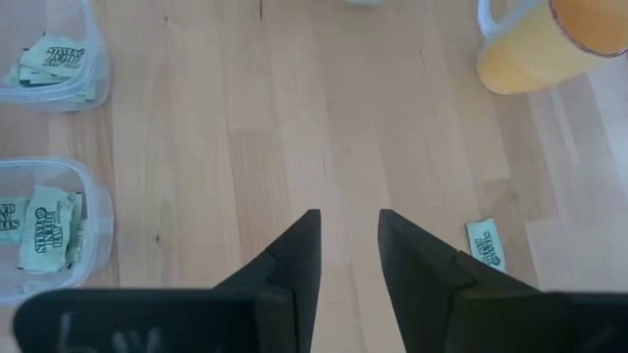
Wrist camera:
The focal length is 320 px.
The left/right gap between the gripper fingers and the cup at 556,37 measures 18 centimetres to the right.
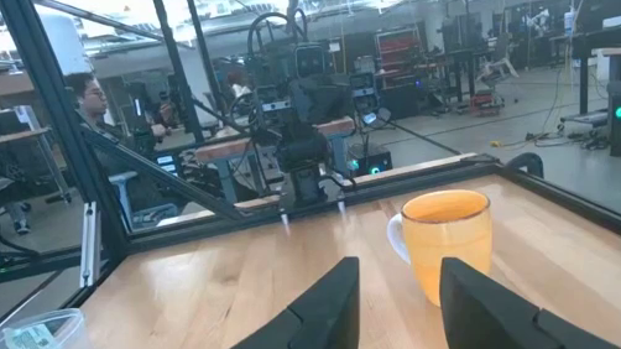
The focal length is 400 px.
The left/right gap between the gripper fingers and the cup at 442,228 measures 6 centimetres to the right.
